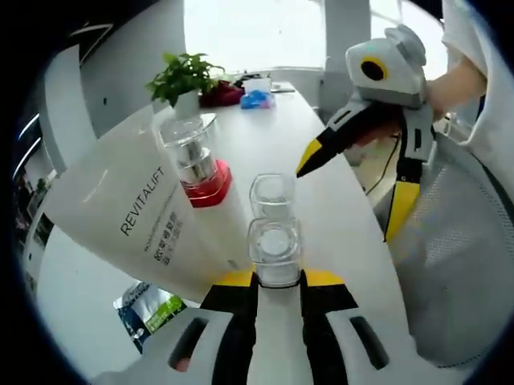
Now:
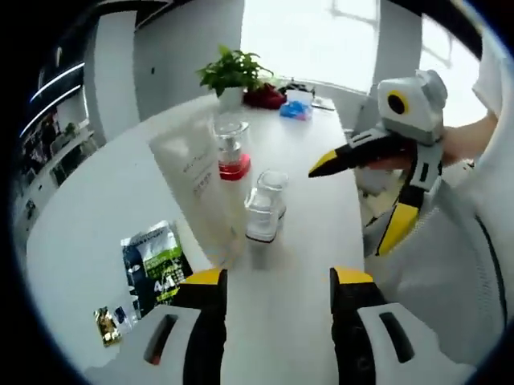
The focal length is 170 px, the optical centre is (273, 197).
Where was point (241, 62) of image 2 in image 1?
[190, 65]
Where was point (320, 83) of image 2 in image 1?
[272, 69]
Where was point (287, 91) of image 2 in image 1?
[244, 83]
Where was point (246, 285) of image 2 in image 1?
[270, 319]
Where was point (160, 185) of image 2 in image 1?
hidden
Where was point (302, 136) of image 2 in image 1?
[270, 124]
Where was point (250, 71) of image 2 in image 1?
[201, 72]
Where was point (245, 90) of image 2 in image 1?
[199, 93]
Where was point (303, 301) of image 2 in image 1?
hidden
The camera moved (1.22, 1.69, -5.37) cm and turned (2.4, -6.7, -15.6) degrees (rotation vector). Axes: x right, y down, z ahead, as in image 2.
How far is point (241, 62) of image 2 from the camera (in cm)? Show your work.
In image 1: (190, 65)
Lens distortion: too large to triangulate
Estimated depth ≈ 67.5 cm
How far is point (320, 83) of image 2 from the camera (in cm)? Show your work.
In image 1: (272, 69)
Lens distortion: too large to triangulate
Estimated depth ≈ 168.0 cm
